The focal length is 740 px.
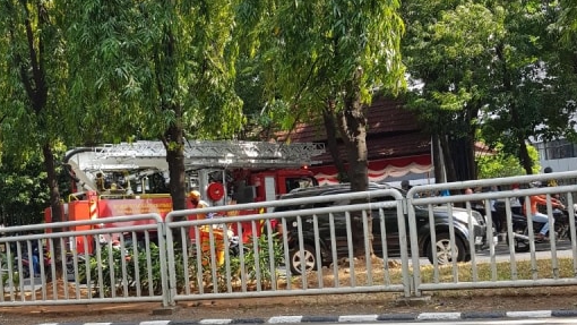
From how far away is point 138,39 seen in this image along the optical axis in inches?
433

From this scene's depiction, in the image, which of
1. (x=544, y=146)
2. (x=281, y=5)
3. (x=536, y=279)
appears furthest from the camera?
(x=544, y=146)

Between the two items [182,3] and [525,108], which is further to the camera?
[525,108]

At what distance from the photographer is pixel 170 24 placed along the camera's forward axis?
11.2 m

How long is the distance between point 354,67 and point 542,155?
132 ft

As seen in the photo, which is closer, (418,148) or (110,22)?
(110,22)

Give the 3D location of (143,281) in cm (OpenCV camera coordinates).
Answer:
(-196, 160, 995)

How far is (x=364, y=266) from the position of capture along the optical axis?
940 centimetres

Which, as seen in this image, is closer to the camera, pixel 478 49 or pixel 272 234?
pixel 272 234

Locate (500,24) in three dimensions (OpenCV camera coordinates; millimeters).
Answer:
(5691, -3703, 20054)

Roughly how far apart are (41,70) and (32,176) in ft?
60.4

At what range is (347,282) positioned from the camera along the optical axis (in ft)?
29.7

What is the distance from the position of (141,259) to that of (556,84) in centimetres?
1551

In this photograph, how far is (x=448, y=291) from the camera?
8421 mm

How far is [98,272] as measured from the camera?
9756mm

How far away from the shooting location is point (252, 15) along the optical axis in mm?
10947

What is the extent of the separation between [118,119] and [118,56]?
3.91 ft

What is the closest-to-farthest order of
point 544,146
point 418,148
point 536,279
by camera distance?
point 536,279 < point 418,148 < point 544,146

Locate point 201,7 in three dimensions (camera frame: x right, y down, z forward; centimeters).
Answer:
(-141, -252, 1206)

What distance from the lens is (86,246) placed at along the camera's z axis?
9.96 metres

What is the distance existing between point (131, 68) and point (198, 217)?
2.38m

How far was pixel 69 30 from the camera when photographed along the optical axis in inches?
452

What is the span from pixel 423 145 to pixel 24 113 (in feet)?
51.8
